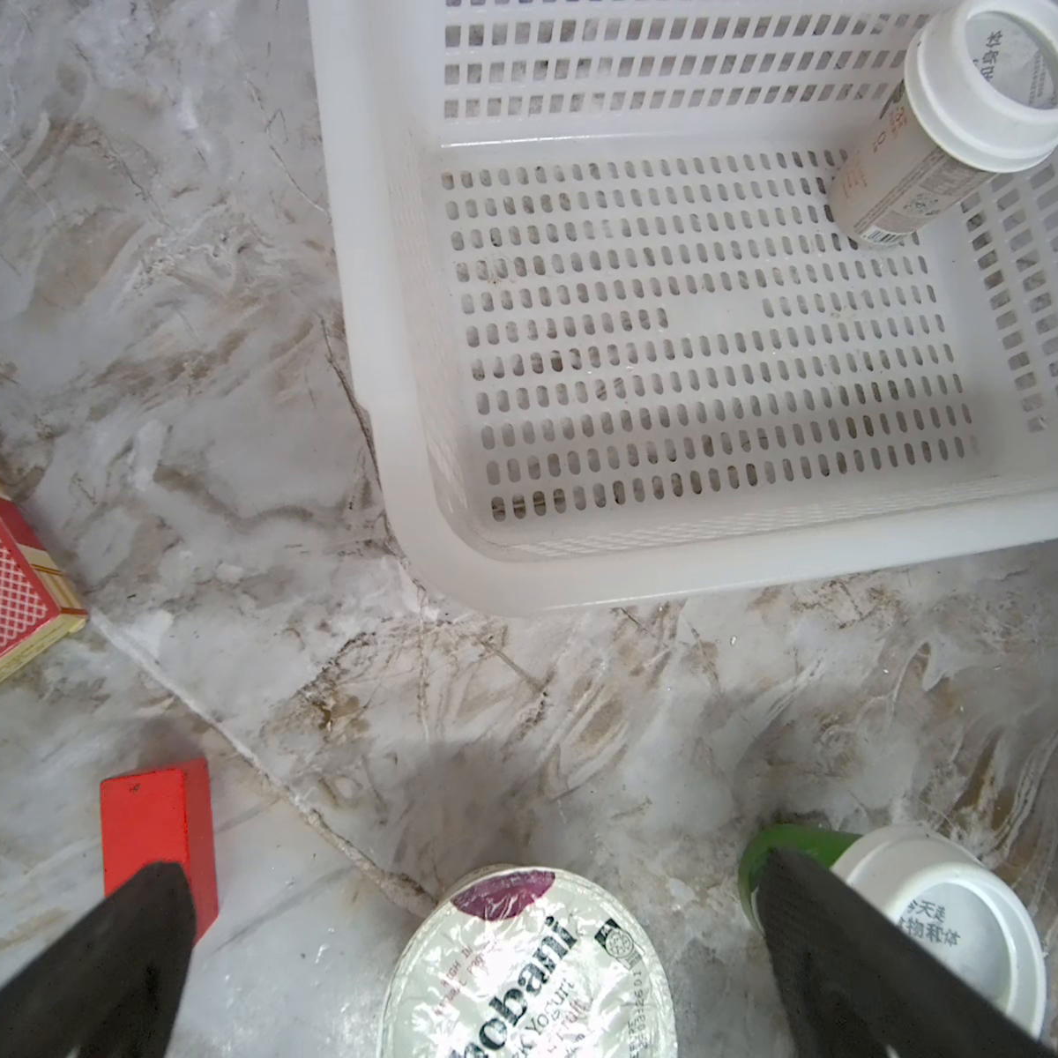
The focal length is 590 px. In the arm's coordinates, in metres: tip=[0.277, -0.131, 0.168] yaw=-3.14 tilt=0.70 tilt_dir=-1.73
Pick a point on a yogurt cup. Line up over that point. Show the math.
Yogurt cup: at (530, 972)
Where the gripper would land: (428, 763)
Error right in the picture ≈ 0.030 m
Error up in the picture ≈ -0.054 m
Picture right, in the arm's axes = (cos(yaw), sin(yaw)) = (cos(-3.14), sin(-3.14)) = (-1.000, -0.002)
Picture up, in the arm's axes = (-sin(yaw), cos(yaw)) = (0.002, -1.000)
Move = error right · picture right + error up · picture up = 0.030 · (-1.000, -0.002) + (-0.054) · (0.002, -1.000) = (-0.030, 0.054) m
Goal = tip + move = (0.277, -0.131) + (-0.030, 0.054) = (0.247, -0.077) m
Length of the move = √((-0.030)² + 0.054²) = 0.062 m
Lined up to begin with (within 0.02 m)? 0.062 ≥ 0.02, so no
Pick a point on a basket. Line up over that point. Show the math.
Basket: at (677, 398)
Where the gripper would land: (428, 763)
Error right in the picture ≈ 0.113 m
Error up in the picture ≈ 0.152 m
Picture right, in the arm's axes = (cos(yaw), sin(yaw)) = (cos(-3.14), sin(-3.14)) = (-1.000, -0.002)
Picture up, in the arm's axes = (-sin(yaw), cos(yaw)) = (0.002, -1.000)
Move = error right · picture right + error up · picture up = 0.113 · (-1.000, -0.002) + 0.152 · (0.002, -1.000) = (-0.113, -0.152) m
Goal = tip + move = (0.277, -0.131) + (-0.113, -0.152) = (0.164, -0.283) m
Length of the move = √((-0.113)² + (-0.152)²) = 0.189 m
Lined up to begin with (within 0.02 m)? 0.189 ≥ 0.02, so no
